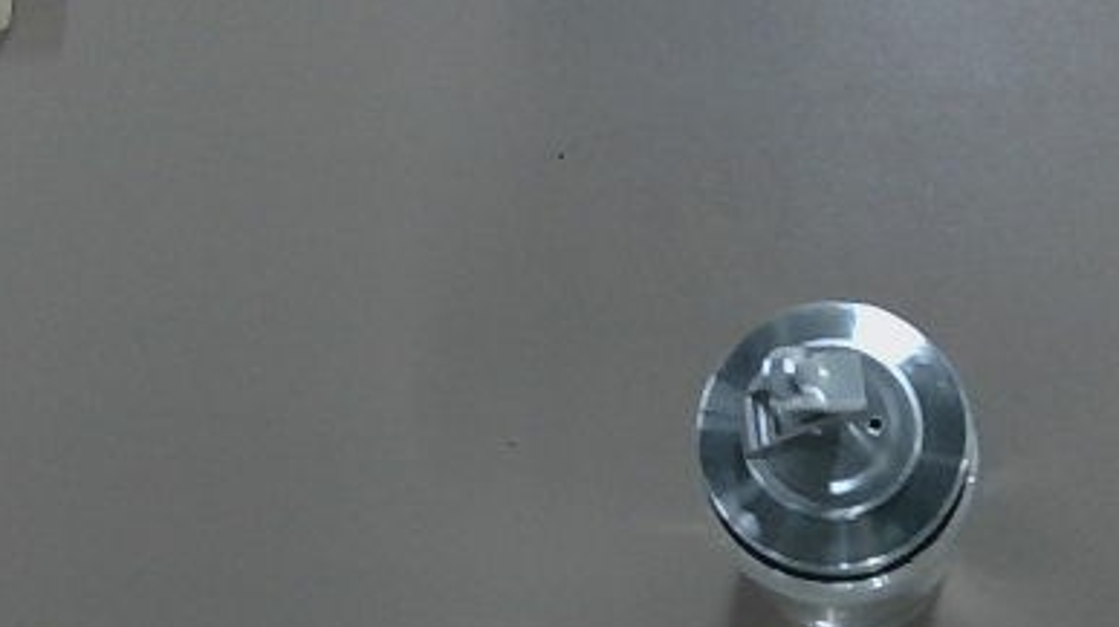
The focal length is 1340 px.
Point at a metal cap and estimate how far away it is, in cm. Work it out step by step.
Pixel: (834, 420)
Edge pixels: (737, 540), (933, 344)
Apparent span = sqrt((933 - 737)^2 + (540 - 344)^2) = 277 px
Physical span: about 5.1 cm
Distance from the camera = focal length * physical span / apparent span = 1340 * 5.1 / 277 = 24.7 cm
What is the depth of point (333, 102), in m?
0.442
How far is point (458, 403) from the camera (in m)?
0.421
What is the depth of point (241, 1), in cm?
45.1
